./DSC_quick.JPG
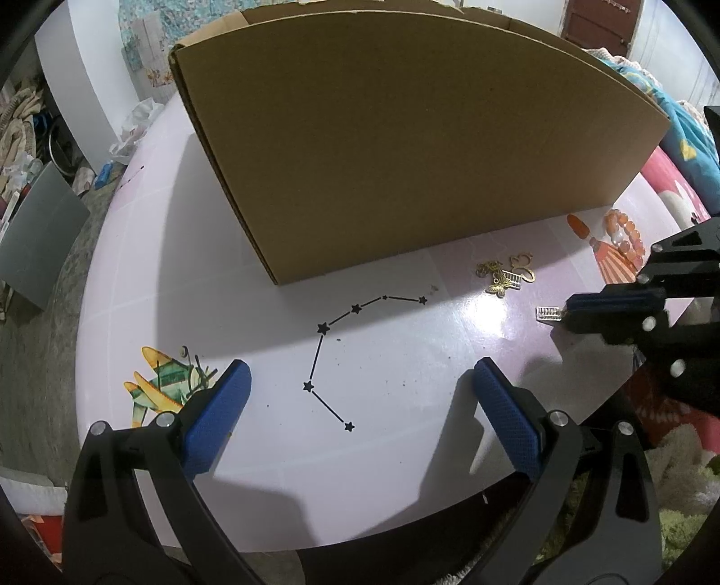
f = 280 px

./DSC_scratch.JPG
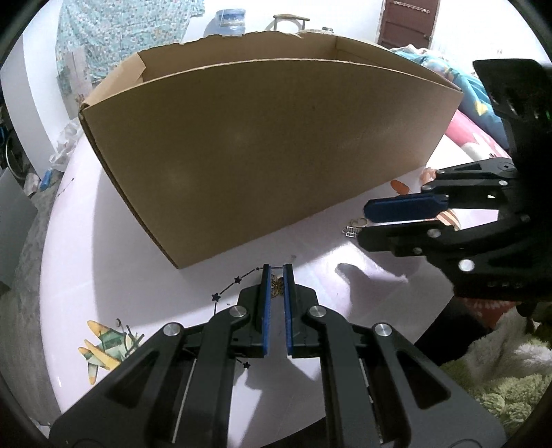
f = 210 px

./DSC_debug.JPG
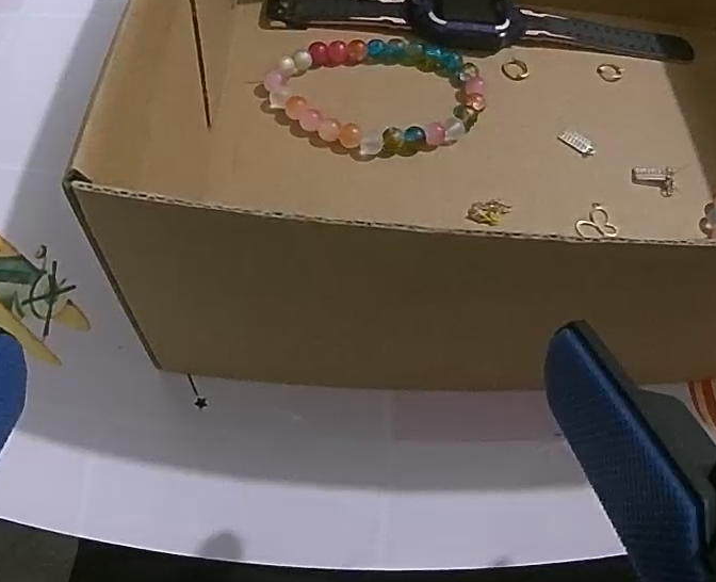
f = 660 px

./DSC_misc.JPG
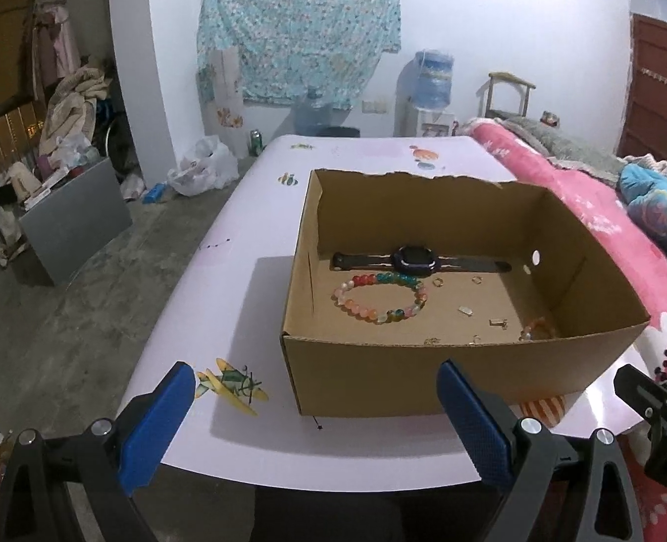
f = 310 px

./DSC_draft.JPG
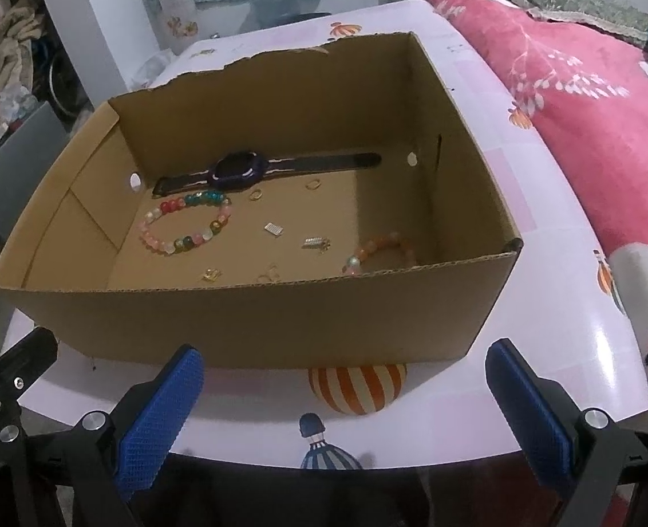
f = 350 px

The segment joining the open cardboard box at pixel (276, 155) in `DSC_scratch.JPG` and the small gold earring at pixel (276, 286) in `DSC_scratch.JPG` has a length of 0.08m.
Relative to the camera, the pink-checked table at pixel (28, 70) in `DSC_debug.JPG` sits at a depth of 0.28m.
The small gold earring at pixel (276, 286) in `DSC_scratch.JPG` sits 0.13m from the camera.
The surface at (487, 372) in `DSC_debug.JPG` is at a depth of 0.21m.
